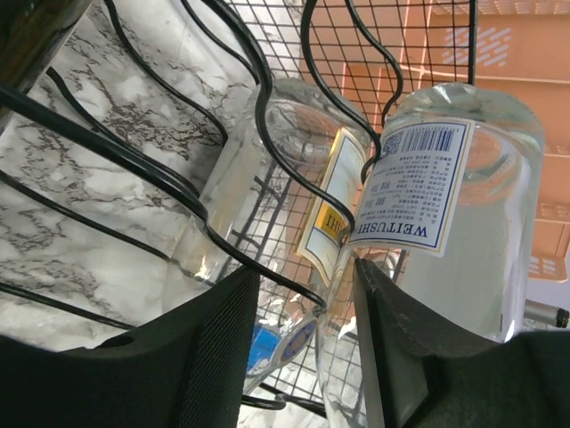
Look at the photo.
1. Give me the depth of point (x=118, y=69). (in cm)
19.5 centimeters
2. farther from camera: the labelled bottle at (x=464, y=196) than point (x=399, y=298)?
yes
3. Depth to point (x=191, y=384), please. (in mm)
76 millimeters
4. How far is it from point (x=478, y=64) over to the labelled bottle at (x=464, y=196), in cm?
43.0 centimeters
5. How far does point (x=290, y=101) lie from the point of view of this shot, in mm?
225 millimeters
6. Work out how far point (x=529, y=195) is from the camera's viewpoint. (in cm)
15.9 centimeters
